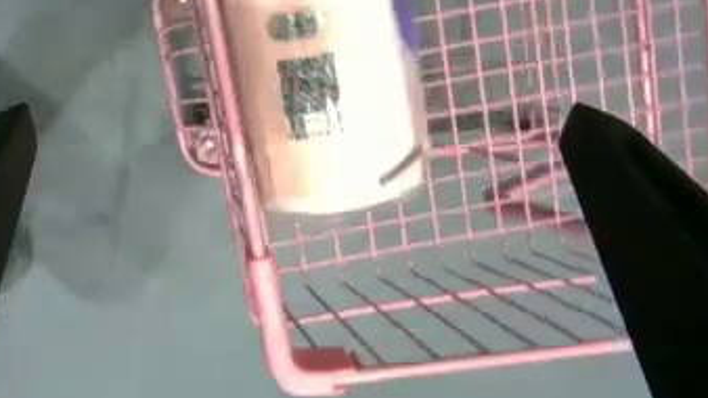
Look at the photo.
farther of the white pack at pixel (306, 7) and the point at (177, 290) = The point at (177, 290)
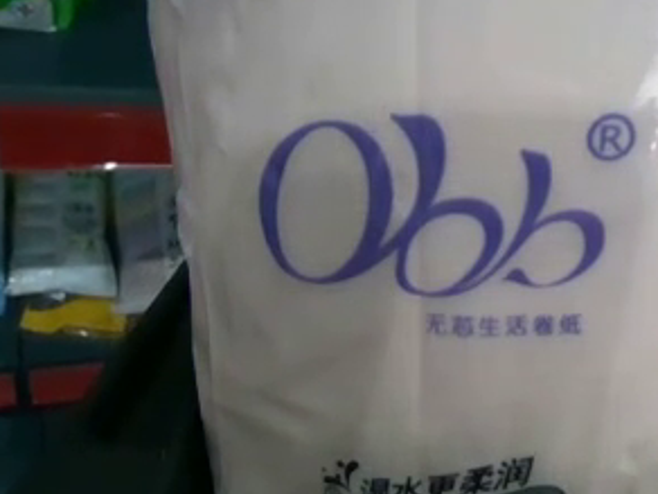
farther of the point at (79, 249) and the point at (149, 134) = The point at (79, 249)
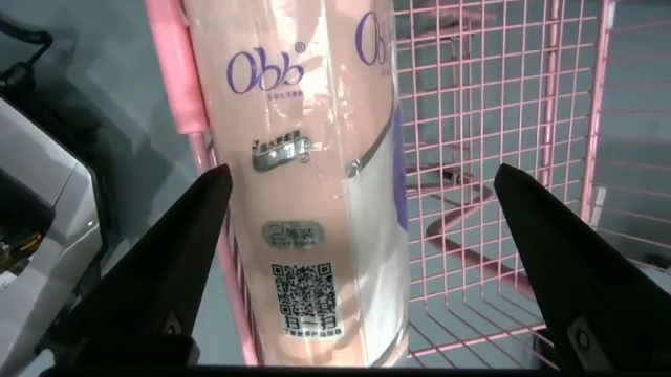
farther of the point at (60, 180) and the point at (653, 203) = The point at (653, 203)
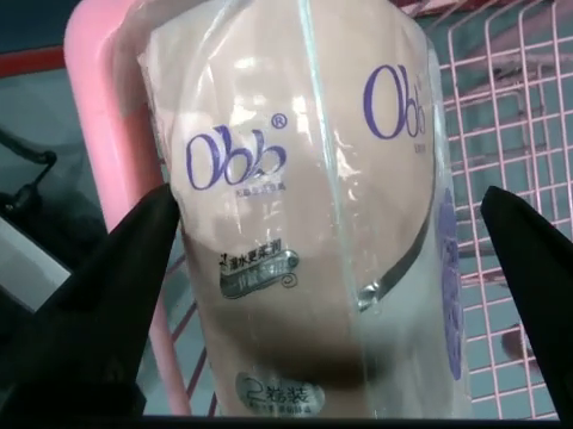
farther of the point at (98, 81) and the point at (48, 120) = The point at (48, 120)
